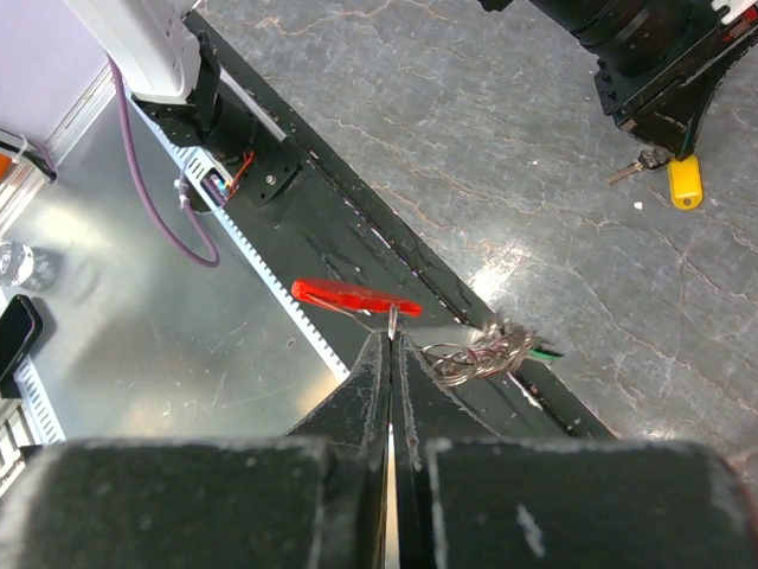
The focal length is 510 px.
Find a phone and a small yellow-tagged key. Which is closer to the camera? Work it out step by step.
Phone: pixel (11, 338), depth ≈ 69.4 cm
Small yellow-tagged key: pixel (683, 171), depth ≈ 41.3 cm
Comparison: 41.3 < 69.4
Closer: small yellow-tagged key
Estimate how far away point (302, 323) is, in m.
0.531
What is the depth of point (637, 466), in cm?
3.3
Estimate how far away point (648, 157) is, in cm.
43.0
